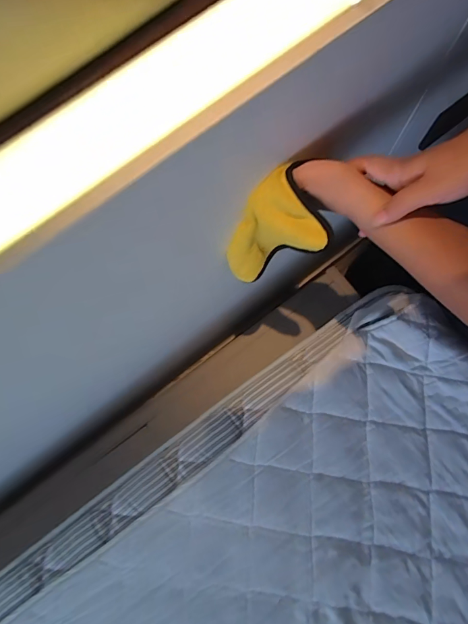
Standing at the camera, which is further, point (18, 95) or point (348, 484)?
point (348, 484)

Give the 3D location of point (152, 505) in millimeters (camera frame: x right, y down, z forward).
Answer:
(-140, 332, 643)

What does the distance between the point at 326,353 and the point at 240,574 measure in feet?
1.298

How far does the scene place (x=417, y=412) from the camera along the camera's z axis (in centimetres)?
65.2

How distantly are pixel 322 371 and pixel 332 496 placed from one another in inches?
8.19

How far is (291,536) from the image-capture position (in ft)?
2.058

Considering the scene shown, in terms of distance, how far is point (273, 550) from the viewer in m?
0.626

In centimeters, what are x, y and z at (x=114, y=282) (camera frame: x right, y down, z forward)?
(-23.9, -5.9, 75.6)

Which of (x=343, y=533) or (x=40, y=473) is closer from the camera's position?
(x=343, y=533)

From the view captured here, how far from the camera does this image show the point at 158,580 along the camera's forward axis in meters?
0.613

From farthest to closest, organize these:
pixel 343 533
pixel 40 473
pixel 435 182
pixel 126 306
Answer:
pixel 40 473, pixel 126 306, pixel 343 533, pixel 435 182

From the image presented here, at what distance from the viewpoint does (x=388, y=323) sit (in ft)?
2.172

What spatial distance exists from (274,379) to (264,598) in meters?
0.351

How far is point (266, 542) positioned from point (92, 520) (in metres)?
0.303

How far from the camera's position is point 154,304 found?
789 millimetres

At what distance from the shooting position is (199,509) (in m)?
0.630

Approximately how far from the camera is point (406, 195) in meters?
0.344

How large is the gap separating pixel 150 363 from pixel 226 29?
2.029 ft

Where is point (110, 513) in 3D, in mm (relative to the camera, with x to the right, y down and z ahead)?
(-214, 351, 654)

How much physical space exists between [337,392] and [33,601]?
24.11 inches

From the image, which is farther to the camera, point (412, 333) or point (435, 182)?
point (412, 333)

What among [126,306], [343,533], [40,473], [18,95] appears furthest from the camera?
[40,473]

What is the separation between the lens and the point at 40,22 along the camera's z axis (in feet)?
0.786
